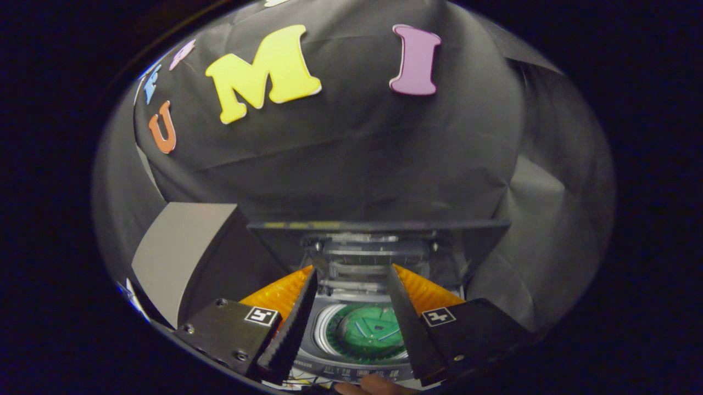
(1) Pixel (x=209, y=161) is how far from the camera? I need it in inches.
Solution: 20.6 in
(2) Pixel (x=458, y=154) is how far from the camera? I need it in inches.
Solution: 20.2 in
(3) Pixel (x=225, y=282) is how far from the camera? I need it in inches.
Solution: 7.6 in
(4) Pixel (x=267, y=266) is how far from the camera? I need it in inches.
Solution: 12.5 in
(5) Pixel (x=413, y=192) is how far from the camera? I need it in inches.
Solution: 27.2 in
